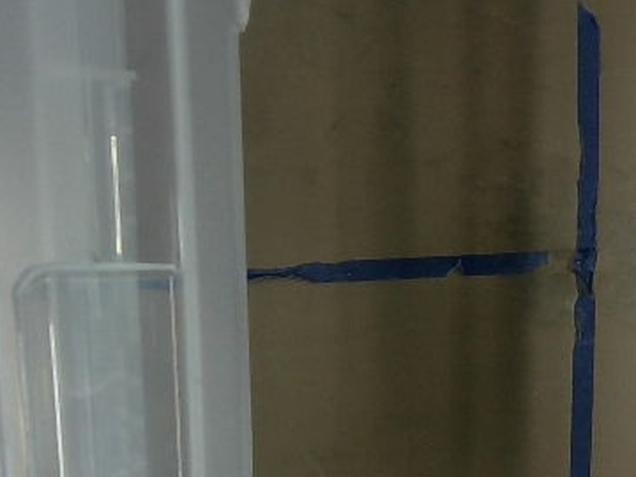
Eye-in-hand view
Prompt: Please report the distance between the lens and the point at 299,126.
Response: Its depth is about 0.365 meters.

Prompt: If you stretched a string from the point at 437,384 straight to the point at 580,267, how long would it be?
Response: 0.086 meters

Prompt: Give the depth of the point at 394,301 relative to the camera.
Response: About 0.379 meters from the camera.

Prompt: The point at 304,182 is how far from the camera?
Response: 0.369 meters, roughly.

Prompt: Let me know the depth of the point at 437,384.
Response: The depth is 0.386 meters.

